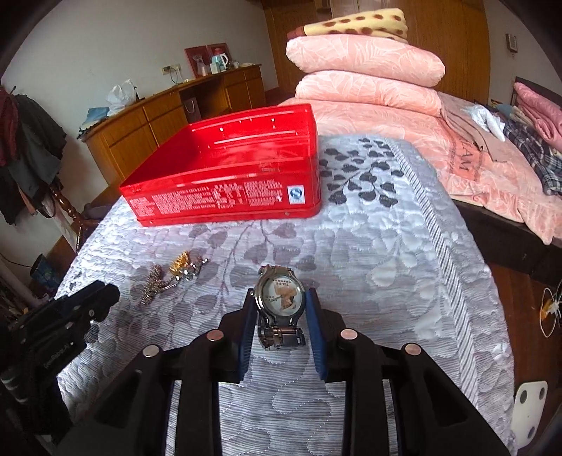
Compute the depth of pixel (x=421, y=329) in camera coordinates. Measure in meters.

0.124 meters.

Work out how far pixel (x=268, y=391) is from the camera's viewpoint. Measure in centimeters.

11.6 centimeters.

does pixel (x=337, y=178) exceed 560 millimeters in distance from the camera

No.

